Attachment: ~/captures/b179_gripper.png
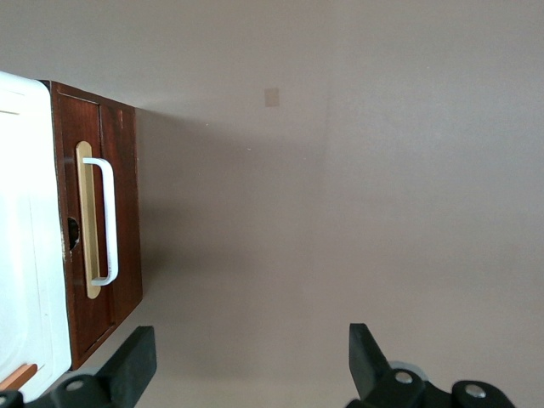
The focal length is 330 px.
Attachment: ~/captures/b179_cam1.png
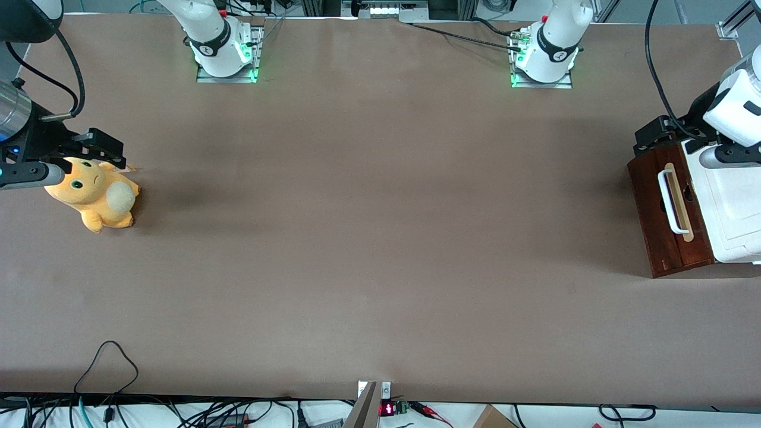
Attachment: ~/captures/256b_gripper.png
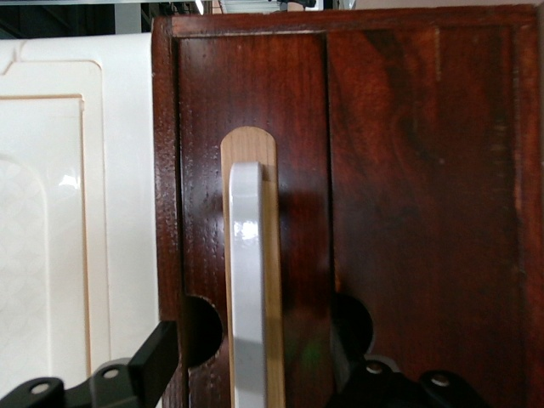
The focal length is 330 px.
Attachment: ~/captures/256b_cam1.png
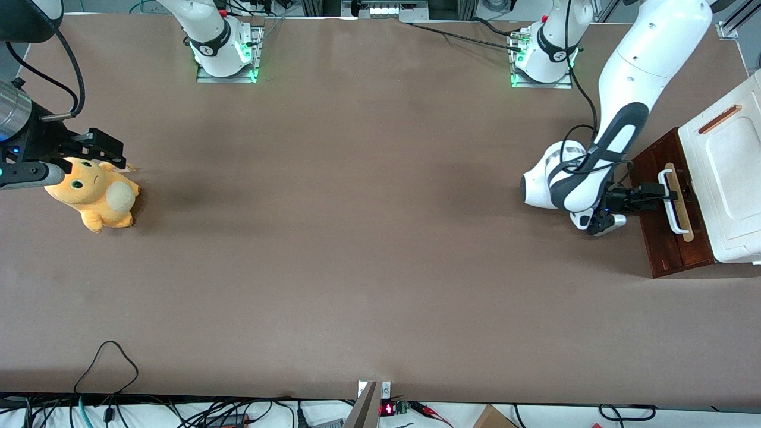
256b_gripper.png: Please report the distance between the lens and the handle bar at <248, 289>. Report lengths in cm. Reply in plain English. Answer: Looking through the camera, the handle bar at <248, 289> is about 14.8cm away.
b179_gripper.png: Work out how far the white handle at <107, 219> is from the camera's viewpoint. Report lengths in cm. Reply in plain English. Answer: The white handle at <107, 219> sits 43.2cm from the camera.
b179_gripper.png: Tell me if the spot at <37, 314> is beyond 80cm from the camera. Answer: nope
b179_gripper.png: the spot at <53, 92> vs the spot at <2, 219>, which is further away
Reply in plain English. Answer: As for the spot at <53, 92> and the spot at <2, 219>, the farther away is the spot at <53, 92>.
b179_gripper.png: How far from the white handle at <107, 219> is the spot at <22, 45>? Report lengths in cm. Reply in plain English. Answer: Measured point to point, the spot at <22, 45> and the white handle at <107, 219> are 36.0cm apart.
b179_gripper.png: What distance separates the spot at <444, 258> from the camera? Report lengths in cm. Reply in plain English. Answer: The distance between the lens and the spot at <444, 258> is 58.8cm.
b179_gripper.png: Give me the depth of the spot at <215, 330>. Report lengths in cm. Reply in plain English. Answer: The spot at <215, 330> lies at roughly 62.0cm from the camera.
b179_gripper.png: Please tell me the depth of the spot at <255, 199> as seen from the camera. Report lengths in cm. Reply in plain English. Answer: In camera coordinates, the spot at <255, 199> has a depth of 57.6cm.
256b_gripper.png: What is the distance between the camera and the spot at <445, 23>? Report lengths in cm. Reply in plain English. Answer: The depth of the spot at <445, 23> is 17.2cm.
